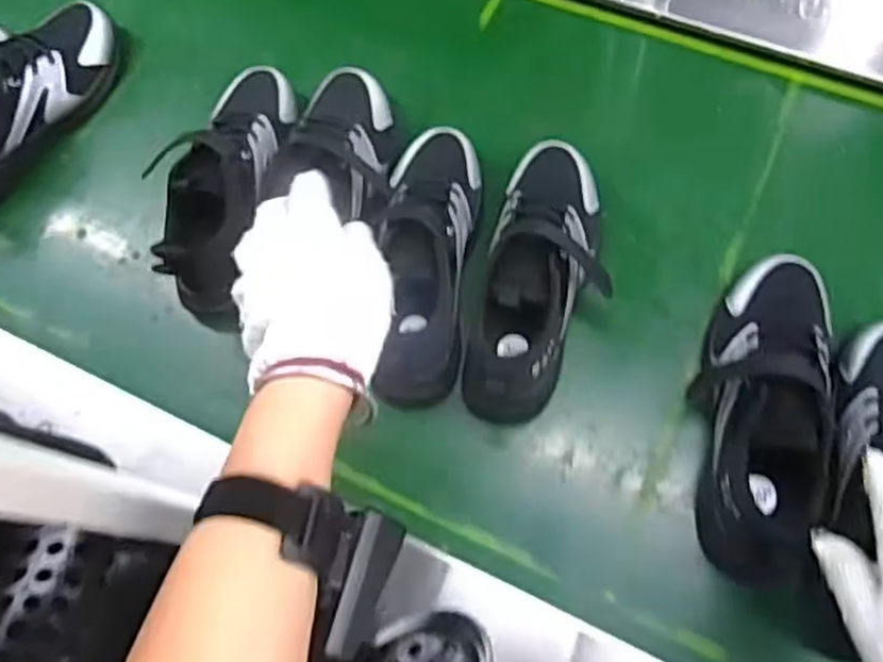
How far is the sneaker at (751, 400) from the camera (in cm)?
61.0
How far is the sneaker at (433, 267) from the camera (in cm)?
68.7
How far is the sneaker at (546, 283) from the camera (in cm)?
67.3
